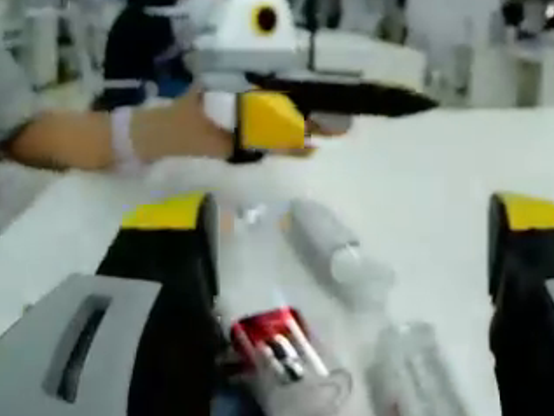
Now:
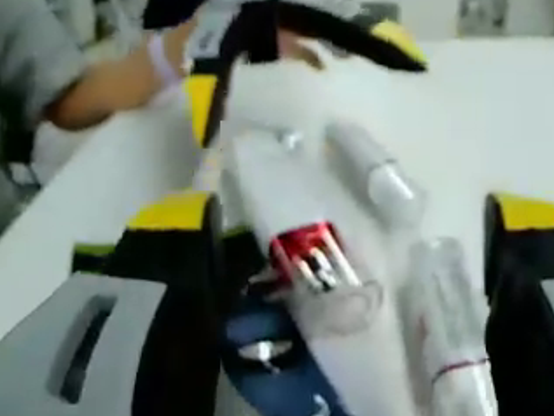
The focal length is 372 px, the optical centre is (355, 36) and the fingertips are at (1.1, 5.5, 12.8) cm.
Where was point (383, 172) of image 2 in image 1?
[347, 252]
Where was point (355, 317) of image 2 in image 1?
[324, 402]
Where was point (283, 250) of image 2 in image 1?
[246, 335]
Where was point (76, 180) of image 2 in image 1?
[32, 234]
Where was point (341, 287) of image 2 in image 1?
[309, 377]
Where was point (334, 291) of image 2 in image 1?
[302, 381]
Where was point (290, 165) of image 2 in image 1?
[250, 244]
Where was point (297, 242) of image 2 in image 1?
[261, 327]
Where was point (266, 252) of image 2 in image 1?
[227, 336]
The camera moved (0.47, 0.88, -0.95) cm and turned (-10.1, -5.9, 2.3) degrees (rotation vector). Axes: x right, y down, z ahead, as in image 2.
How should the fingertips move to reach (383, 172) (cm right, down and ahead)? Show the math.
In image 1: (347, 252)
Lens distortion: too large to triangulate
Depth ≈ 23.3 cm
Right of the camera ≈ 1.8 cm
Down from the camera ≈ 8.9 cm
Offset = (right, down, depth) − fingertips = (1.8, 8.9, 23.3) − (1.1, 5.5, 12.8) = (0.7, 3.4, 10.5) cm
Between the fingers? no
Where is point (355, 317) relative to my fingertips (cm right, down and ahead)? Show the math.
In image 1: (324, 402)
Lens distortion: too large to triangulate
Depth ≈ 13.4 cm
Right of the camera ≈ 0.0 cm
Down from the camera ≈ 12.8 cm
Offset = (right, down, depth) − fingertips = (0.0, 12.8, 13.4) − (1.1, 5.5, 12.8) = (-1.1, 7.3, 0.6) cm
Between the fingers? no
